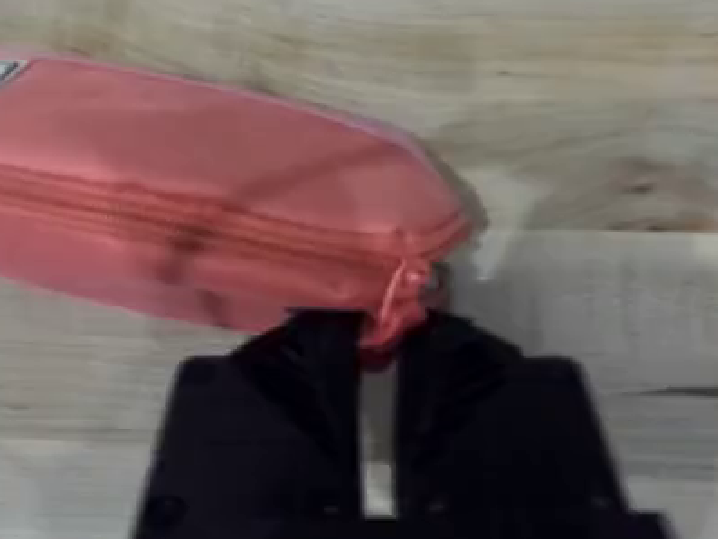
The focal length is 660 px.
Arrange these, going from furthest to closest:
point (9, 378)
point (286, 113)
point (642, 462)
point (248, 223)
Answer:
1. point (9, 378)
2. point (642, 462)
3. point (286, 113)
4. point (248, 223)

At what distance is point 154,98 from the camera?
0.714 feet

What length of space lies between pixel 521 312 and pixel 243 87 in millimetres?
136

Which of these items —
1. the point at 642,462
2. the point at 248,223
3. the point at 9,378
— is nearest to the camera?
the point at 248,223

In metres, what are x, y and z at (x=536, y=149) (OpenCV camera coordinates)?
(0.065, -0.044, 0.240)

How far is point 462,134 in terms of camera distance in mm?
244

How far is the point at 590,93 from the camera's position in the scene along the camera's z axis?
9.29 inches

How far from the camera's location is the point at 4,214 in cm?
19.2

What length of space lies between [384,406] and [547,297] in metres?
0.072

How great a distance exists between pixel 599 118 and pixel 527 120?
2.5 centimetres

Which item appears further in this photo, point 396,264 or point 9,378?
point 9,378

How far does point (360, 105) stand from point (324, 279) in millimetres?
89

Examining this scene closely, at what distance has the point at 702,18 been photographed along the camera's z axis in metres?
0.228

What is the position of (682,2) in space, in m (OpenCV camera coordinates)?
(0.113, -0.093, 0.229)

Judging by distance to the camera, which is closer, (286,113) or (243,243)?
(243,243)

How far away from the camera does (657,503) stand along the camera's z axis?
0.802 ft

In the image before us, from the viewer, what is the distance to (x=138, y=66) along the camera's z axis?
0.261 meters

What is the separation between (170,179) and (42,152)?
0.039 metres

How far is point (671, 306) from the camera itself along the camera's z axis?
0.238m

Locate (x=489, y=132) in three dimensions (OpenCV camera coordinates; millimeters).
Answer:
(48, -50, 242)

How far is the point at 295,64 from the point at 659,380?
7.06 inches

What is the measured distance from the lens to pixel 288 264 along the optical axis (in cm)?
18.8

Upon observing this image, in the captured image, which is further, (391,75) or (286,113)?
(391,75)
